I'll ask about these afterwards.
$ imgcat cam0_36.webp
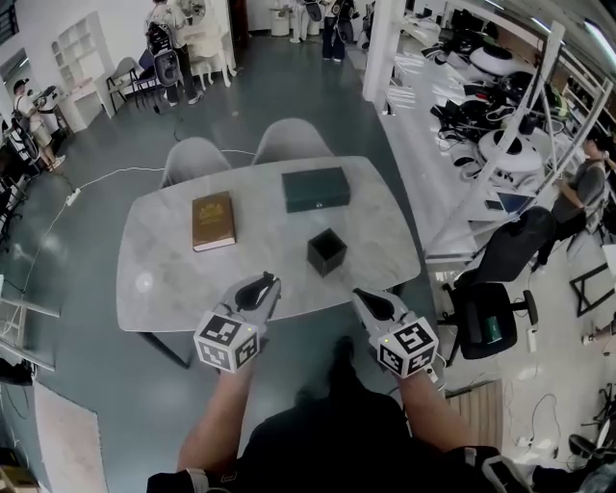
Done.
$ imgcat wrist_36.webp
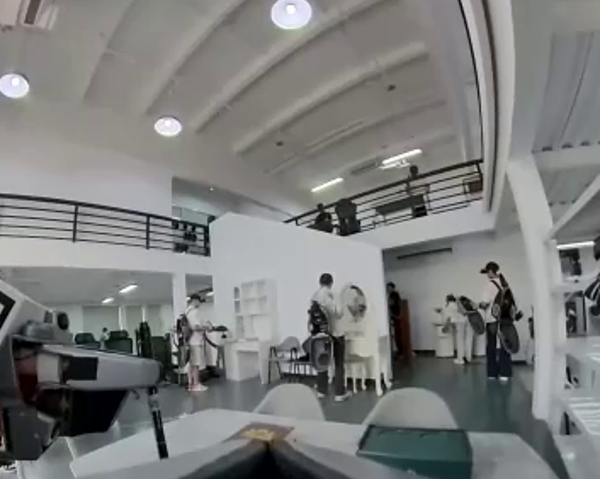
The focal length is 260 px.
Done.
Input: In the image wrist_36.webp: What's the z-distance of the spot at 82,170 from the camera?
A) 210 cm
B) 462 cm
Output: B)
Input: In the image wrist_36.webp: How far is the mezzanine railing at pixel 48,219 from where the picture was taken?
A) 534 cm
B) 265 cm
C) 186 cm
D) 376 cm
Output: D)
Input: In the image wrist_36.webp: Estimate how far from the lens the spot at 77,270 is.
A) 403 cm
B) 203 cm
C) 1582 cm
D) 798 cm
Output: A)
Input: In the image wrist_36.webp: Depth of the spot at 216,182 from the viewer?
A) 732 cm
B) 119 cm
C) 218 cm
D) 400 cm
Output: A)
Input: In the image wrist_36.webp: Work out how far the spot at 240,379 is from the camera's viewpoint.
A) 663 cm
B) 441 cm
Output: B)
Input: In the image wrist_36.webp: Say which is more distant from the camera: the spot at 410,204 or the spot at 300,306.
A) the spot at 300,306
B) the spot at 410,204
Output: B)
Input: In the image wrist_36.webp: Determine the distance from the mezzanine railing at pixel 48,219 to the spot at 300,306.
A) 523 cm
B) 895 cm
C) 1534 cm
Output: A)
